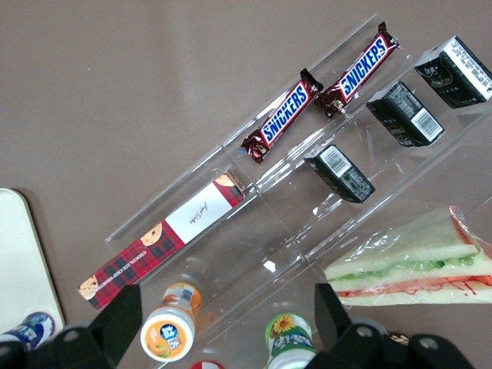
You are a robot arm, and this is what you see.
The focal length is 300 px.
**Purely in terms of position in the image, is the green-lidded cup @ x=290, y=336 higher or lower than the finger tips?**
lower

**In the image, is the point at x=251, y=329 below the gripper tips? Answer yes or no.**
yes

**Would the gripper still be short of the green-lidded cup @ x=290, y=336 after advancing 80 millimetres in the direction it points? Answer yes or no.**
yes

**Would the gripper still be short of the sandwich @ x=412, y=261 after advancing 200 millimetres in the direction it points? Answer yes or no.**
no

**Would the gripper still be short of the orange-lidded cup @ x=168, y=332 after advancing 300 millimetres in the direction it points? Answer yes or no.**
no

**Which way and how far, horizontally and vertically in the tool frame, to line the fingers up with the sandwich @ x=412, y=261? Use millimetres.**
right 146 millimetres, down 23 millimetres

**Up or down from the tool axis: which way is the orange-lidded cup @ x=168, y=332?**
down

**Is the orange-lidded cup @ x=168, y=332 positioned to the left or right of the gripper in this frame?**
left

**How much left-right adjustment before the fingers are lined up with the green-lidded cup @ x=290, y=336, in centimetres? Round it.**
right 5 centimetres

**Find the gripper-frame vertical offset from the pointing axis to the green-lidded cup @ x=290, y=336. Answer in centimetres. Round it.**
down 11 centimetres

